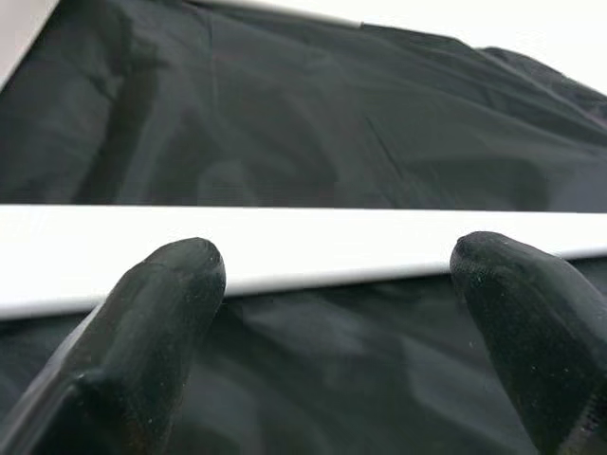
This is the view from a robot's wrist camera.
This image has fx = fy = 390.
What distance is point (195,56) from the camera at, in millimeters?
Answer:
Around 355 millimeters.
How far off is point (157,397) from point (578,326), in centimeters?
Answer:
Around 6.9 centimeters.
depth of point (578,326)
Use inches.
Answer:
Around 2.4 inches.
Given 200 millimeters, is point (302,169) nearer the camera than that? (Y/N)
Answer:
N.
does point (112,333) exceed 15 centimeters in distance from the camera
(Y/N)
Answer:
N.
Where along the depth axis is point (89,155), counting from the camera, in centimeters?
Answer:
Around 22.1 centimeters.
